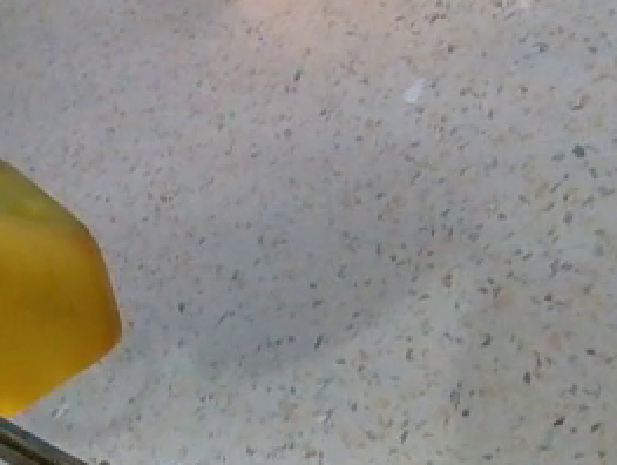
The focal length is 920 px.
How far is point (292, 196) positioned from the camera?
13.52 inches

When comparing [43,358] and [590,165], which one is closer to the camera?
[43,358]

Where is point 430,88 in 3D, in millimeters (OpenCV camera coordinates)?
(41, -50, 326)

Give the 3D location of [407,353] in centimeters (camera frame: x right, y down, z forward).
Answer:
(2.8, 3.6, 27.8)

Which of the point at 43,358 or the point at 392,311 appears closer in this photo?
the point at 43,358

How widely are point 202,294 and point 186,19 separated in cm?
17.3

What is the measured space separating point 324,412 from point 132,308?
118mm

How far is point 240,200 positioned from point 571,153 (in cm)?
13.2

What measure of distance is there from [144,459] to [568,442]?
0.153m

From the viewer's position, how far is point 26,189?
121 millimetres

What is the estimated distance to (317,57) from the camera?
1.232 feet

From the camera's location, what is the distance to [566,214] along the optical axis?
0.268 meters

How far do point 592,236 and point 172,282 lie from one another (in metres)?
0.167

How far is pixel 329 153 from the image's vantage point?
1.126ft

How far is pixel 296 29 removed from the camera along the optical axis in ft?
1.294

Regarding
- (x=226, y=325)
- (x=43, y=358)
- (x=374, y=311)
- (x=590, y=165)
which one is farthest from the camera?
(x=226, y=325)

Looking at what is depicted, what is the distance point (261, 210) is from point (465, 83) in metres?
0.088

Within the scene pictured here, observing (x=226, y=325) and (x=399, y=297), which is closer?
(x=399, y=297)

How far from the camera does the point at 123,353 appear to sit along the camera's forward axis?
0.360 metres

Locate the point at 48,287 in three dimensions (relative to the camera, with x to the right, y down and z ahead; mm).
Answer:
(-32, 7, 110)

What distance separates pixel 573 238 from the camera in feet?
0.863

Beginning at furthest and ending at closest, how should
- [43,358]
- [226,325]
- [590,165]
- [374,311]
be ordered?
[226,325], [374,311], [590,165], [43,358]

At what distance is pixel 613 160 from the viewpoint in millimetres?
267
